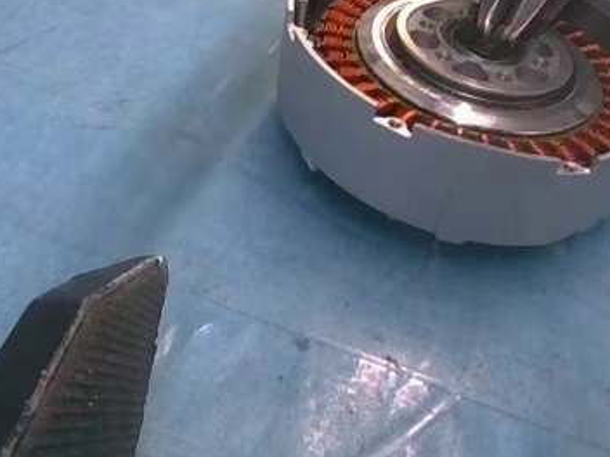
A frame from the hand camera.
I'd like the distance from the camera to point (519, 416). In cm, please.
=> It's roughly 13 cm from the lens.
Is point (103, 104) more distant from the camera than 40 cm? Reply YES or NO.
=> NO.
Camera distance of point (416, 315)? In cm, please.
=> Roughly 14 cm.
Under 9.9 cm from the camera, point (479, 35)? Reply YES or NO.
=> NO.
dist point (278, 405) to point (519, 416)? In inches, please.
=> Around 2 in, point to point.
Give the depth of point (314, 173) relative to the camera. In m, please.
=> Looks like 0.16 m.
